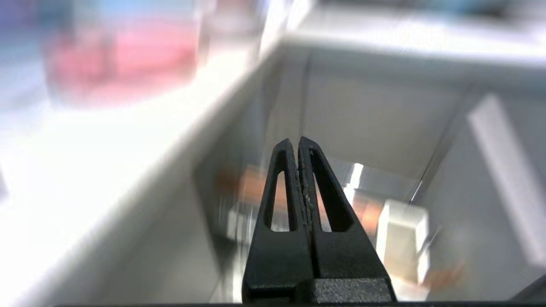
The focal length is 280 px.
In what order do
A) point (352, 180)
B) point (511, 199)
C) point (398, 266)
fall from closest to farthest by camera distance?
1. point (511, 199)
2. point (398, 266)
3. point (352, 180)

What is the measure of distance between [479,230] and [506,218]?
60 millimetres

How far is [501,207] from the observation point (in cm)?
33.7

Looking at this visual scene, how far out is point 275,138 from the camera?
72.9 cm

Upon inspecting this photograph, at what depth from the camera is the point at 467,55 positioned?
18.39 inches

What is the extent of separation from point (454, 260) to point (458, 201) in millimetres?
98

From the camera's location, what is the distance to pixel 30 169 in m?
0.246

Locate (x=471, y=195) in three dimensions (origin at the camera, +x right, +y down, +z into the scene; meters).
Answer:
(0.308, 0.057, 0.417)

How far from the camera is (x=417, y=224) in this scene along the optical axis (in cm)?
52.2

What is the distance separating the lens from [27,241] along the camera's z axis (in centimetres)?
19.4

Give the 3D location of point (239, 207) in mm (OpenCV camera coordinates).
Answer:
(-73, 113, 625)

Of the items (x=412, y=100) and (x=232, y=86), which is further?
(x=412, y=100)

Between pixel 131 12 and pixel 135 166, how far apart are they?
49.8cm

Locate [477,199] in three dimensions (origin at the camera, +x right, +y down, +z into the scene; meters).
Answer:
(0.303, 0.060, 0.398)

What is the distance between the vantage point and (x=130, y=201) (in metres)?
0.227

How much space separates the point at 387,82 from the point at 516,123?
25.8cm

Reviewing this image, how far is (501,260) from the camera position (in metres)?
0.320

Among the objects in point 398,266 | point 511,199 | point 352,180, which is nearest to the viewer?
point 511,199

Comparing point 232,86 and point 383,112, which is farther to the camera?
point 383,112

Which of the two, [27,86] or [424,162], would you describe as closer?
[27,86]

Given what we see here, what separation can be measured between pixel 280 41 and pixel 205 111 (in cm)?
27.1

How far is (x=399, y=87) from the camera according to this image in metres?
0.552

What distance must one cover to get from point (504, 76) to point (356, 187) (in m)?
0.405
